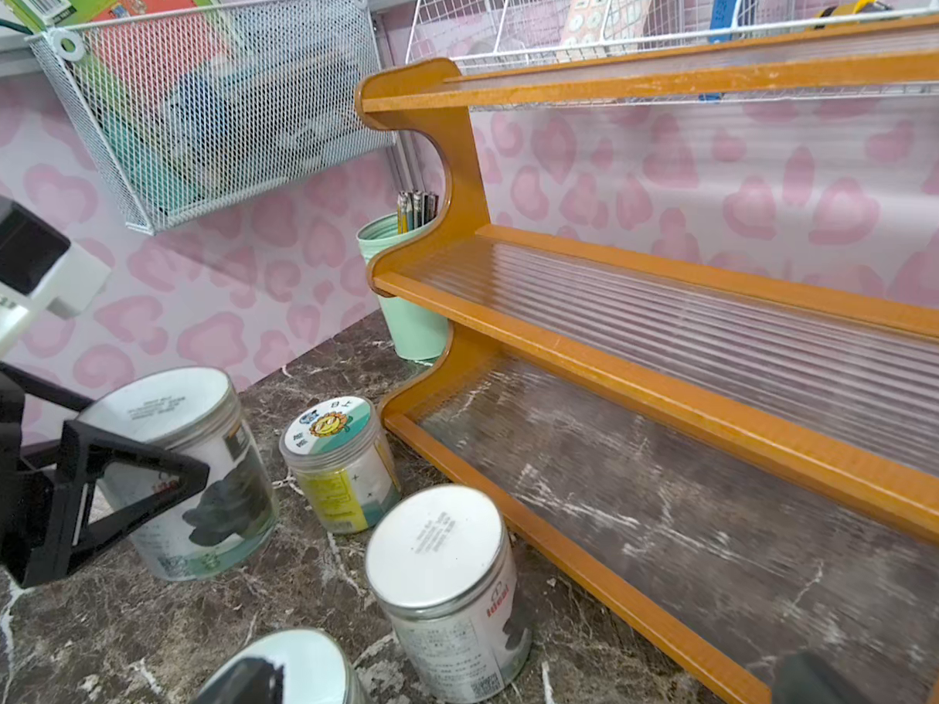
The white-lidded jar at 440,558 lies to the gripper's left.
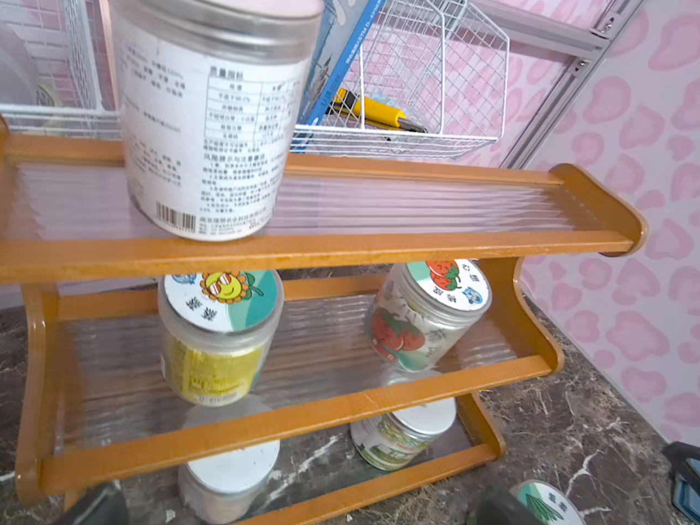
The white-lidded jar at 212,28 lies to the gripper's left.
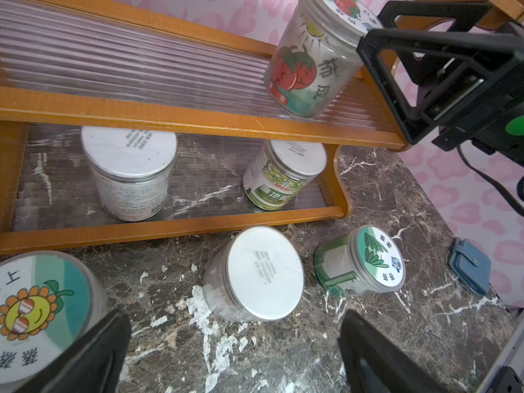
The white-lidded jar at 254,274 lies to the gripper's right.
